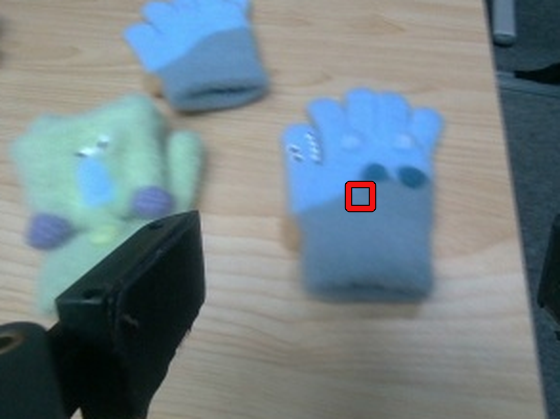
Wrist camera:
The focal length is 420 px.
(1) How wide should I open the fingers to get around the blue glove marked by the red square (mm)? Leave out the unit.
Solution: 70
